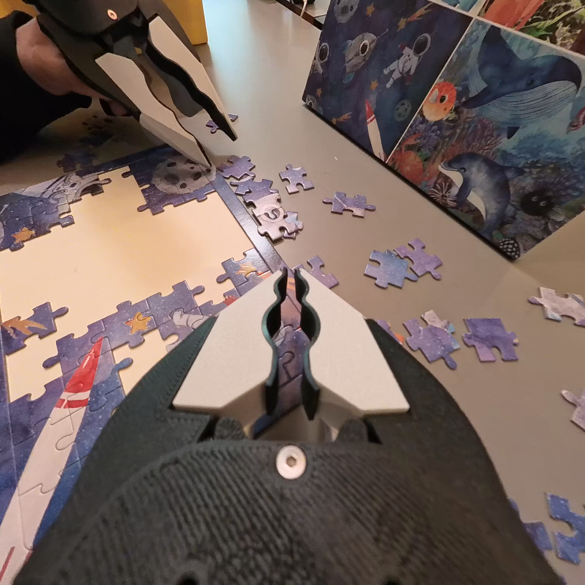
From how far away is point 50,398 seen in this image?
0.156 m

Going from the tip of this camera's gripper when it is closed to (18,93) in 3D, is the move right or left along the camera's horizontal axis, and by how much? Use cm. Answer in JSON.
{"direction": "left", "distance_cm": 25.0}

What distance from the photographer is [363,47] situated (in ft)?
0.800

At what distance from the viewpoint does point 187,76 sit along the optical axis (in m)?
0.225

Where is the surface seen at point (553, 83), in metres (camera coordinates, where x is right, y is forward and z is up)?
(0.176, 0.166, 0.141)

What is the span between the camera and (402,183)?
253mm

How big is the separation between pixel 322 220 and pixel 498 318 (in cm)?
16.1

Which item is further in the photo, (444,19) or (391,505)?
(444,19)

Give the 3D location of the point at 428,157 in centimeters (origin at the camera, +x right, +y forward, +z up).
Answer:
(12.8, 23.1, 12.8)

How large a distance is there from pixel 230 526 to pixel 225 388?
0.031 m

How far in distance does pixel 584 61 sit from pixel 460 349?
19.8cm

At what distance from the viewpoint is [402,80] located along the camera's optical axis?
229mm

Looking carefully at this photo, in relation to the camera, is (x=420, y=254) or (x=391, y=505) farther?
(x=420, y=254)

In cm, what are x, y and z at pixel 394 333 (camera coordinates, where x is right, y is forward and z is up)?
(7.5, 18.0, -3.0)

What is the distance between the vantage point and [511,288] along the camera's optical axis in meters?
0.198

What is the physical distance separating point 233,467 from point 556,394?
22.0 cm

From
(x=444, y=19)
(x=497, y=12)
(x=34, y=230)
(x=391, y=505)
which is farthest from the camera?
(x=34, y=230)

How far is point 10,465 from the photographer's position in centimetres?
14.0

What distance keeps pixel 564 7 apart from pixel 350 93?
0.527 feet

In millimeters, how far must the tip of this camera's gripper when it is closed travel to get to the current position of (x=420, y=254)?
127

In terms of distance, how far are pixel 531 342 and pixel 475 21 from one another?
0.242 metres

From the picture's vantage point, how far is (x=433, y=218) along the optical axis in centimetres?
23.2

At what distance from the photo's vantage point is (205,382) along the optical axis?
70mm

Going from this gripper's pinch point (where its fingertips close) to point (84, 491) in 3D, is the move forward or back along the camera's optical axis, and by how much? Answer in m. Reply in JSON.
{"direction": "back", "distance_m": 0.104}

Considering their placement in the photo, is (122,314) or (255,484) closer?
(255,484)

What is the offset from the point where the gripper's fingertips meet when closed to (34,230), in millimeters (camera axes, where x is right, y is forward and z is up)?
(-227, 64, 40)

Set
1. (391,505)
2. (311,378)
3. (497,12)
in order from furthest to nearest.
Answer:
(497,12)
(311,378)
(391,505)
